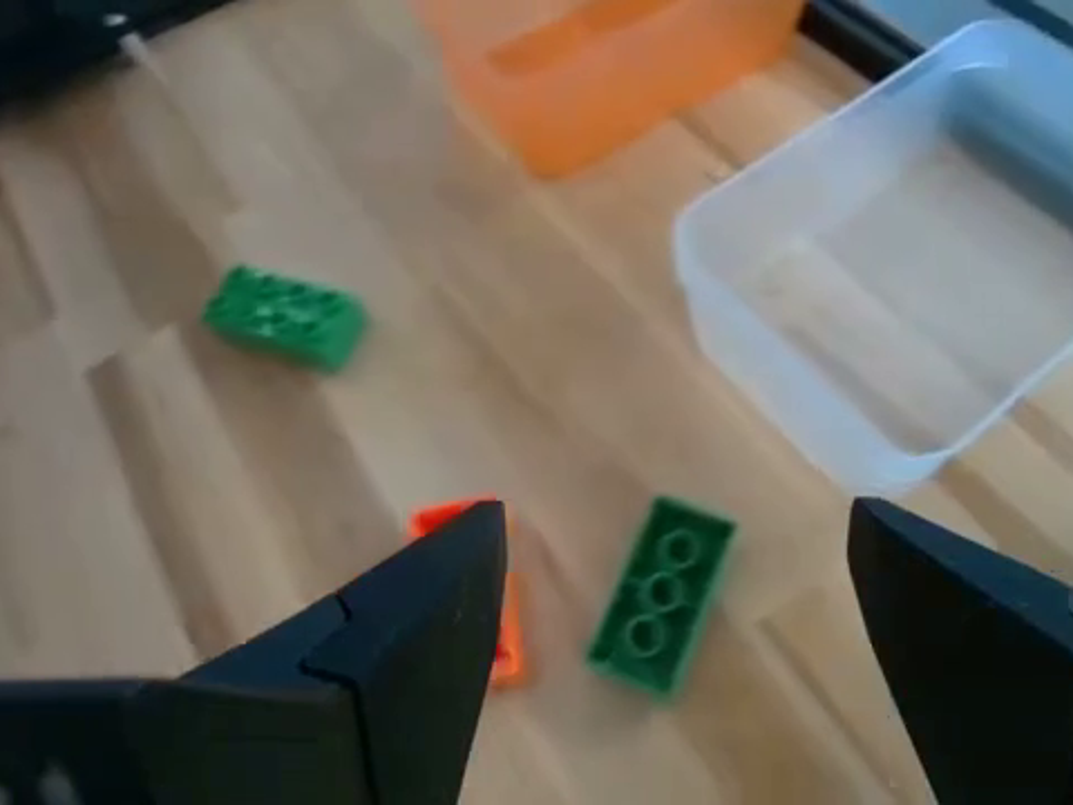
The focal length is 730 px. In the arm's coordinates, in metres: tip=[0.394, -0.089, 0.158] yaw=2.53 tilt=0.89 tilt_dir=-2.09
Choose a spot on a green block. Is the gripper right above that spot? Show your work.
Green block: at (651, 629)
Going straight down, the gripper lands at: (695, 693)
Gap right in the image ≈ -0.015 m
Gap up in the image ≈ 0.018 m
Image right, in the arm's axes = (cos(yaw), sin(yaw)) = (cos(2.53), sin(2.53)) = (-0.819, 0.574)
Image up, in the arm's axes = (-sin(yaw), cos(yaw)) = (-0.574, -0.819)
Move = gap right · image right + gap up · image up = -0.015 · (-0.819, 0.574) + 0.018 · (-0.574, -0.819) = (0.002, -0.023) m
Goal = tip + move = (0.394, -0.089) + (0.002, -0.023) = (0.396, -0.112) m
Distance to move = √(0.002² + (-0.023)²) = 0.023 m
Lined up (within 0.02 m)? 0.023 ≥ 0.02, so no
